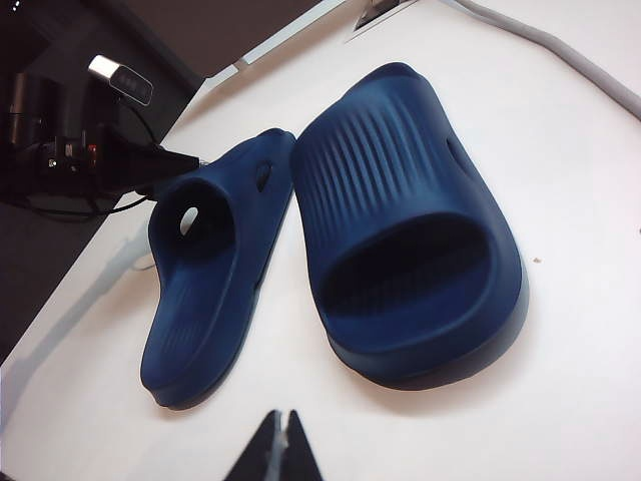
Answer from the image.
fingertip plane to the slipper seen at column 212, row 265 ... 9.7 inches.
side shift to align with the slipper seen at column 212, row 265 ... 3.5 inches to the left.
